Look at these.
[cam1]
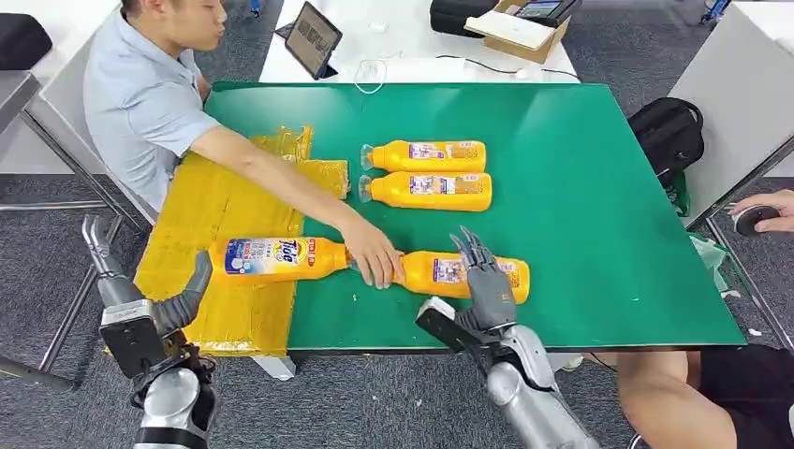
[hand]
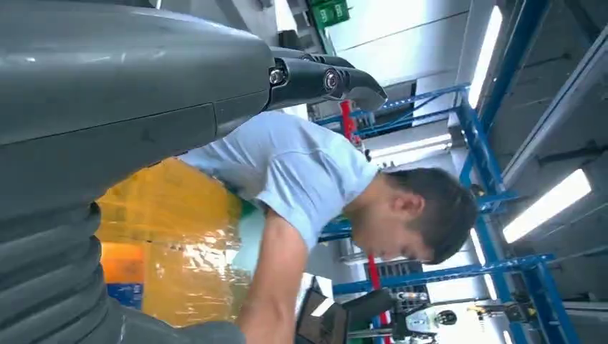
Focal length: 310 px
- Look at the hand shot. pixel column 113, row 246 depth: 33.4 cm.
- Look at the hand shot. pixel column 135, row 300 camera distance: 34.9 cm.
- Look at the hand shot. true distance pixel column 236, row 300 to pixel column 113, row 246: 29.8 cm.
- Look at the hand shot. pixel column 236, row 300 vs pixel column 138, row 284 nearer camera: Pixel column 138, row 284.
